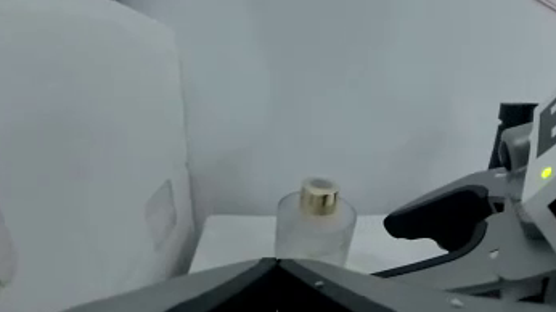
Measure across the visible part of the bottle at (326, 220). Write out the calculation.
Real size ≈ 6.2 cm
Opposite edges: (277, 215), (354, 224)
Apparent size = √((354 − 277)² + (224 − 215)²) = 78 px
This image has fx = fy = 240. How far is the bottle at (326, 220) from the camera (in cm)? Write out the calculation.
Distance = focal length × real size ÷ apparent size = 240 × 6.2 ÷ 78 = 19.1 cm
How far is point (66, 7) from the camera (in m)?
0.093
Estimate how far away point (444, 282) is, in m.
0.086
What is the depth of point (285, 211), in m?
0.195
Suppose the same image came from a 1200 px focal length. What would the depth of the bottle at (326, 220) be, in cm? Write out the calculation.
Distance = focal length × real size ÷ apparent size = 1200 × 6.2 ÷ 78 = 95.4 cm
